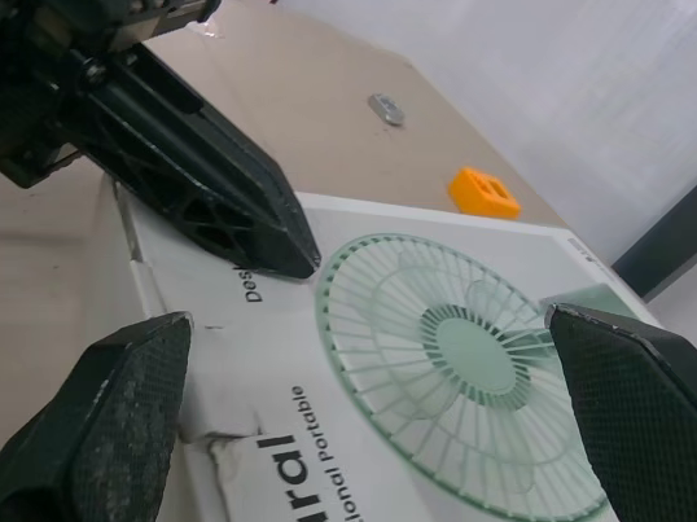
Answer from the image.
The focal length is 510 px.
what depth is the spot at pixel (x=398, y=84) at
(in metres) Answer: The spot at pixel (x=398, y=84) sits 0.662 metres from the camera.
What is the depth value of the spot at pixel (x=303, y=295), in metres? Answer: The range from the camera to the spot at pixel (x=303, y=295) is 0.144 metres.
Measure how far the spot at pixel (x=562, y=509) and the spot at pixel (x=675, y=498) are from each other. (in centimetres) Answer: The spot at pixel (x=562, y=509) and the spot at pixel (x=675, y=498) sit about 7.5 centimetres from each other.
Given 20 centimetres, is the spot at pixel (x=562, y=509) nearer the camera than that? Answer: Yes
